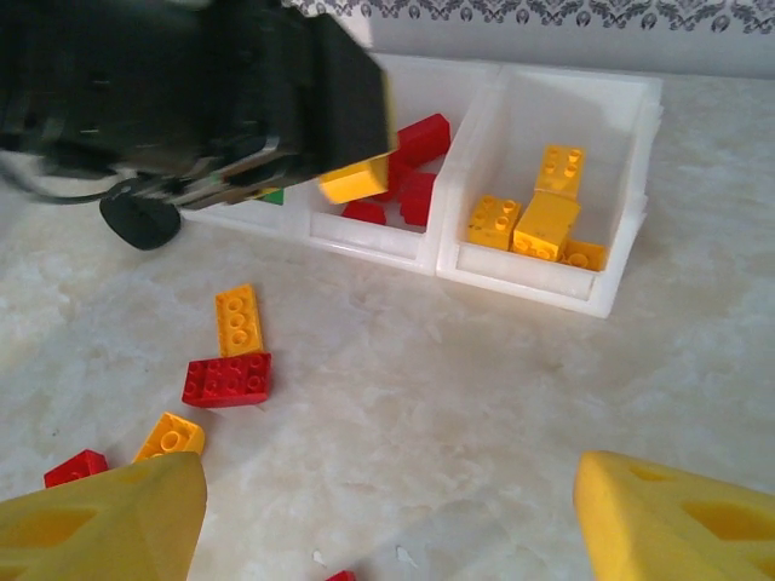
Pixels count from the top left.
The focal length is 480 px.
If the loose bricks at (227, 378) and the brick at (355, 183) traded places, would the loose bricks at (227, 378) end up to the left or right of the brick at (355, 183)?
right

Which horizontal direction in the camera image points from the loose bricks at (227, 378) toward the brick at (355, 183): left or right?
right

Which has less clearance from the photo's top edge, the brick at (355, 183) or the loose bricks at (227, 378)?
the brick

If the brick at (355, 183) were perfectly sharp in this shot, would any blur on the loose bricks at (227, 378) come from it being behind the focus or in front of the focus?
behind the focus

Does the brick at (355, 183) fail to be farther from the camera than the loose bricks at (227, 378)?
yes

